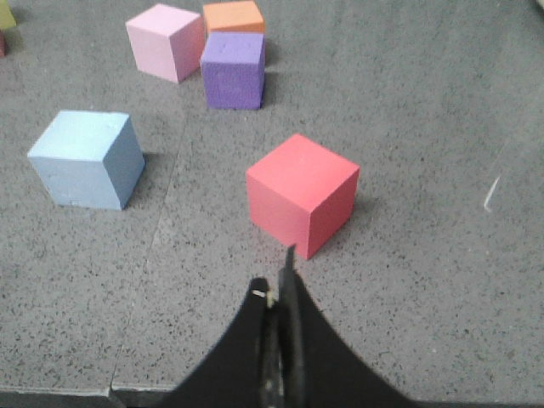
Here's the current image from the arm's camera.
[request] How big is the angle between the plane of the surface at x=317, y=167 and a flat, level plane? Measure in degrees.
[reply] 1°
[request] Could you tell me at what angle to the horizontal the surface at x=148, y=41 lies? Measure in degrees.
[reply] 89°
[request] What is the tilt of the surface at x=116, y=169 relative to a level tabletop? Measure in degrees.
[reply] 90°
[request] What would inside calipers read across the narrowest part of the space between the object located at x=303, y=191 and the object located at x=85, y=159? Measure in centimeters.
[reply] 10.9 cm
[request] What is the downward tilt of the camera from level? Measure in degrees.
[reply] 49°
